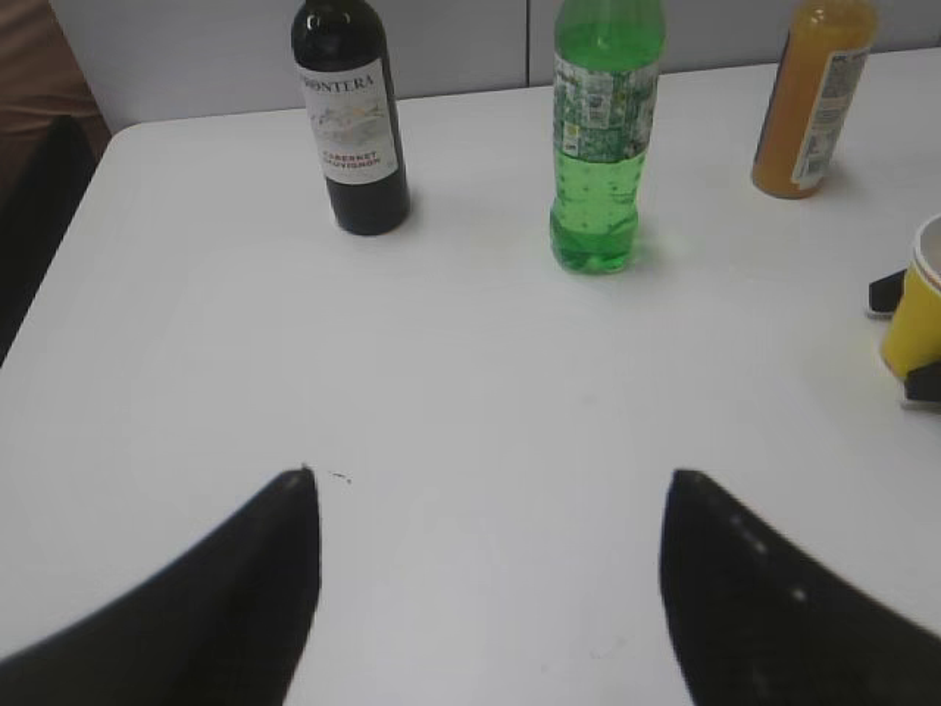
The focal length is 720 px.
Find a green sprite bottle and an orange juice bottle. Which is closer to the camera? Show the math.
Green sprite bottle: pixel (602, 147), depth ≈ 40.6 cm
Orange juice bottle: pixel (809, 103), depth ≈ 47.3 cm
Comparison: 40.6 < 47.3
Closer: green sprite bottle
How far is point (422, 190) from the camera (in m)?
0.558
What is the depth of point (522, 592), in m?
0.336
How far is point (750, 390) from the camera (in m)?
0.414
